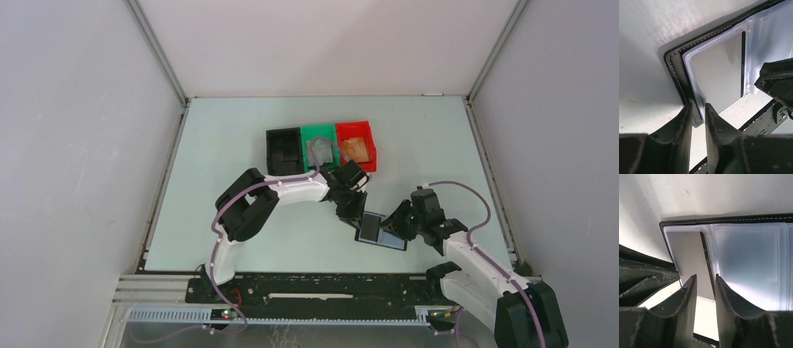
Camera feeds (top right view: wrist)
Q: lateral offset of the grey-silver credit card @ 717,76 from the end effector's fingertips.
right 1.8 cm

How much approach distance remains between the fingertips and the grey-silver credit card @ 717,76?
2.1 cm

